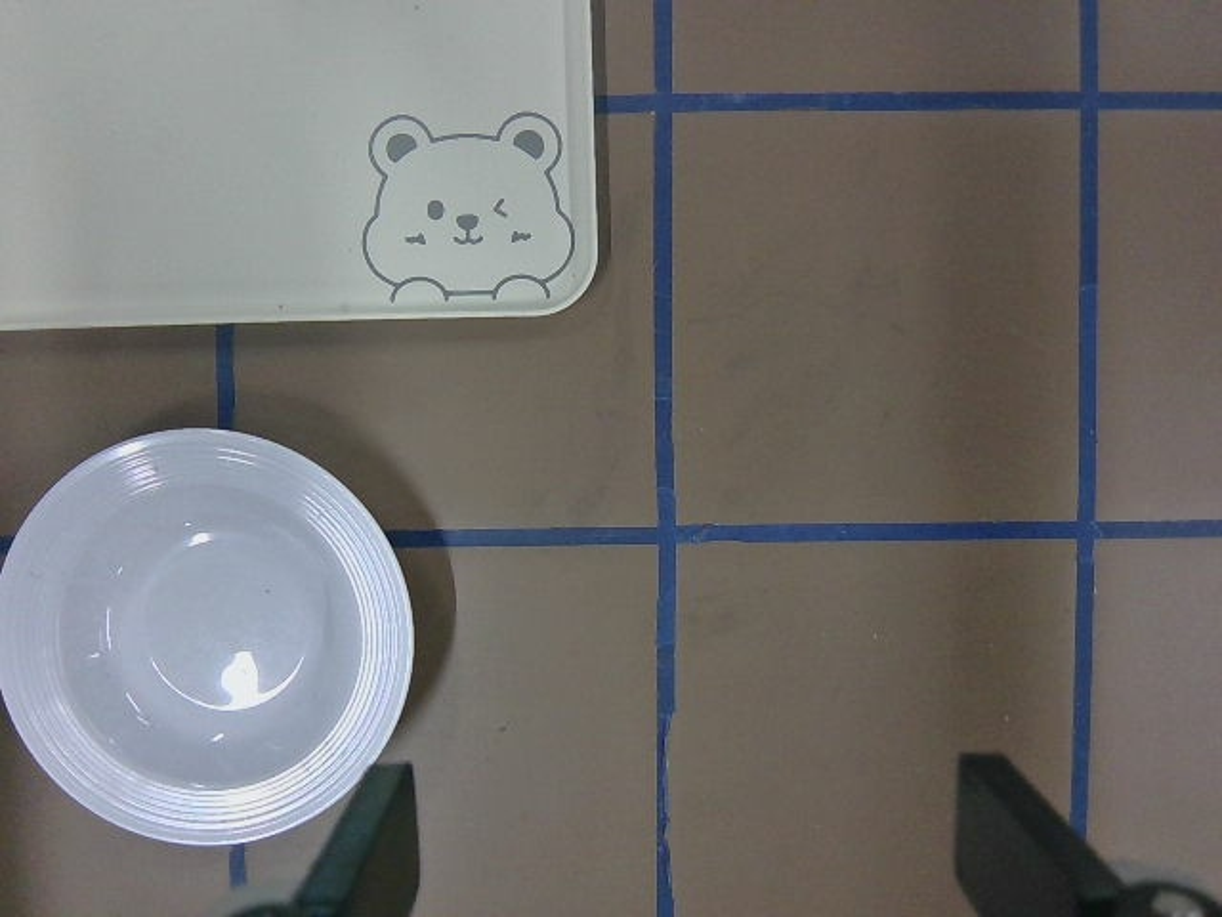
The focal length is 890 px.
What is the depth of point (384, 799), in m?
0.13
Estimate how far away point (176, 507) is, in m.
0.48
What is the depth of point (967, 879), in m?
0.14
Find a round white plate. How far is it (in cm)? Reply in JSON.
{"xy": [205, 610], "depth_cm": 49.3}
